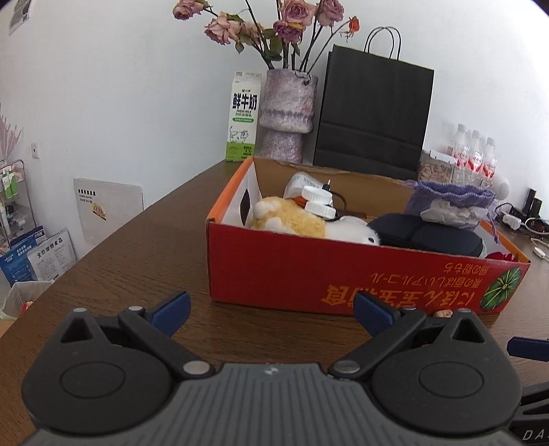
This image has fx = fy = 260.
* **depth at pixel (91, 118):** 75 cm
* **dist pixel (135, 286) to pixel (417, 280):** 24 cm
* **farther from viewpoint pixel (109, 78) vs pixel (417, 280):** Pixel (109, 78)
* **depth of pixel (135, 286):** 20 cm
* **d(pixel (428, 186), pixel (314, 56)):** 53 cm
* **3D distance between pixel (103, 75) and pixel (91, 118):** 18 cm
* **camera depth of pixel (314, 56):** 56 cm
